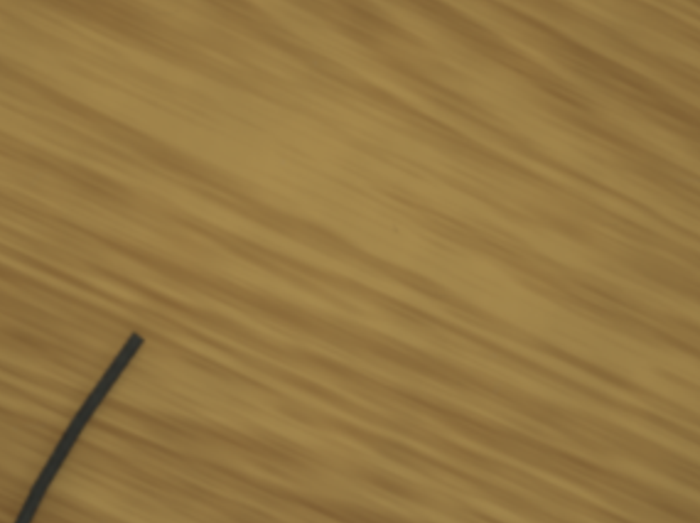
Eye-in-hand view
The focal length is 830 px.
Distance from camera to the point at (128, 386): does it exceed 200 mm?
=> Yes.
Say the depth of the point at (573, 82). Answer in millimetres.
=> 386 mm.
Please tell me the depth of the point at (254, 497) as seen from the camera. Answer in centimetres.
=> It's 34.5 cm away.
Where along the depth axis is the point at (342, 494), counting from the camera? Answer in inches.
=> Around 13.8 in.
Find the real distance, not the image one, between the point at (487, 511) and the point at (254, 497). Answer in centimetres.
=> Around 10.2 cm.
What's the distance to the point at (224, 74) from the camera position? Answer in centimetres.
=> It's 36.7 cm away.
